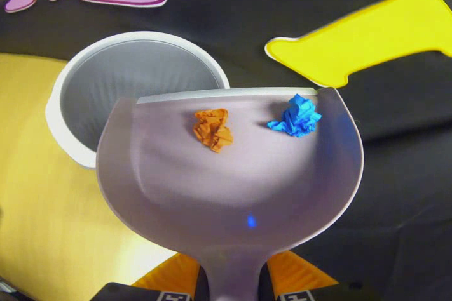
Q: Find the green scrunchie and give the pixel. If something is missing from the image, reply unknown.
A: unknown
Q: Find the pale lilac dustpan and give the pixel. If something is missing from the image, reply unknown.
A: (231, 187)
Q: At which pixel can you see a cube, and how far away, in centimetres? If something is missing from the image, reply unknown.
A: unknown
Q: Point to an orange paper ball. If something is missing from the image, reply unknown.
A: (212, 128)
